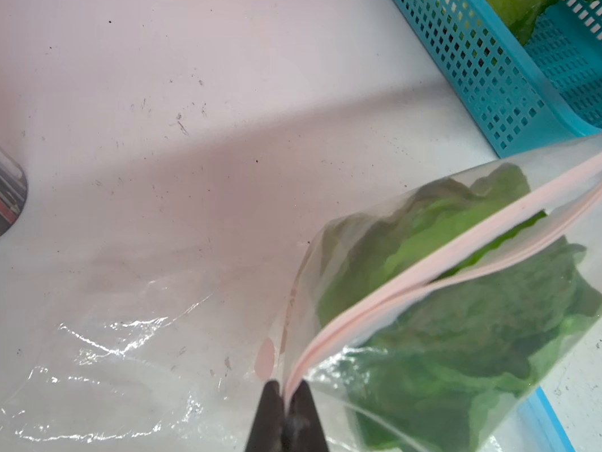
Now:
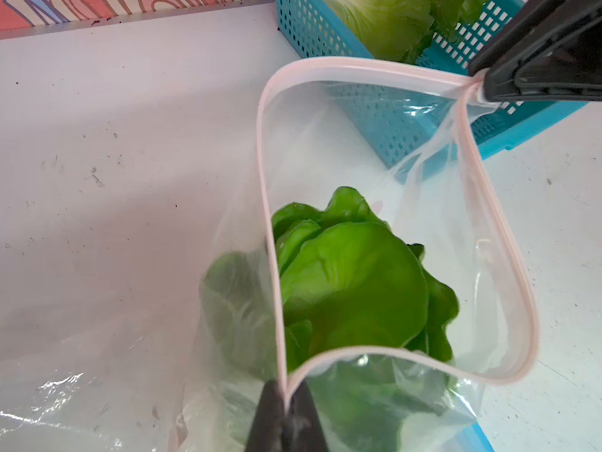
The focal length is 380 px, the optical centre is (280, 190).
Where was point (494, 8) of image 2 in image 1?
out of view
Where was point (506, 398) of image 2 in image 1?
[599, 414]
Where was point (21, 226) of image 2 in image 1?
[111, 165]
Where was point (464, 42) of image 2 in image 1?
[599, 0]
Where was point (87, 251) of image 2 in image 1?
[170, 197]
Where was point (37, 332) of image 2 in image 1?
[122, 269]
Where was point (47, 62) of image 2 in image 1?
[137, 1]
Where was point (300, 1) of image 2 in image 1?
out of view
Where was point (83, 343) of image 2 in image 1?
[163, 286]
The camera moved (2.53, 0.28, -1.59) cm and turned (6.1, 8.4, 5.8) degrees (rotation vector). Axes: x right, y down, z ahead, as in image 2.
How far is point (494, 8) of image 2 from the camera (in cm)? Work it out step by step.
In image 1: out of view, so can't triangulate
Depth: about 47.9 cm
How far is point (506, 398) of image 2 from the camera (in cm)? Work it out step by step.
In image 1: (599, 414)
Lens distortion: small, but non-square pixels can throw off triangulation
Depth: about 32.0 cm
